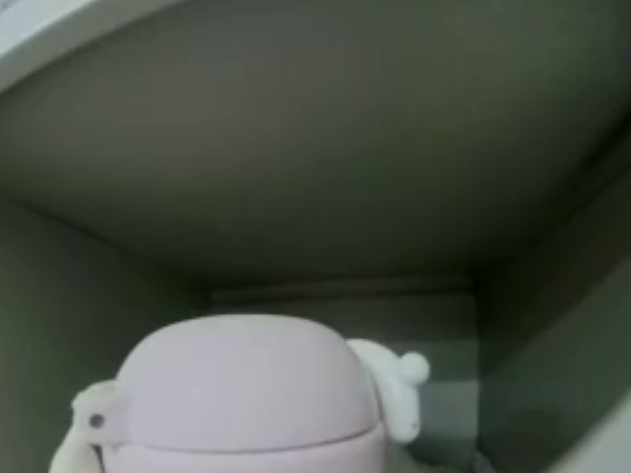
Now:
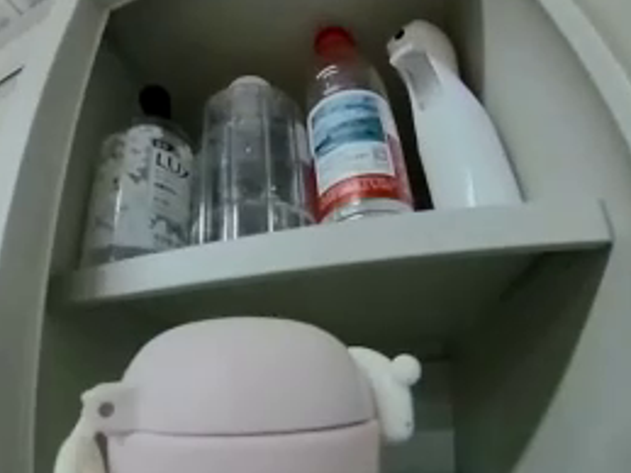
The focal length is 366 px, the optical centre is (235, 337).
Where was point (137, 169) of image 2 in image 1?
out of view
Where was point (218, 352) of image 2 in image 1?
moved
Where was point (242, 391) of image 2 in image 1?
moved
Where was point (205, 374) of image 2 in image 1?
moved
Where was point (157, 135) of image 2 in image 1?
out of view
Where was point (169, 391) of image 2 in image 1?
moved
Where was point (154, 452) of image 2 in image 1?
moved
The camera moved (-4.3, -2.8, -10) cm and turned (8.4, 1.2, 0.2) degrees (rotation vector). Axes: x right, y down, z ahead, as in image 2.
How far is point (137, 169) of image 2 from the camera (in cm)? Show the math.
Match in image 1: out of view, so can't triangulate
Depth ≈ 21.6 cm
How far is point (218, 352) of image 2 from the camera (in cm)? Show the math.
Match in image 1: it moved, so can't triangulate
Depth ≈ 6.7 cm
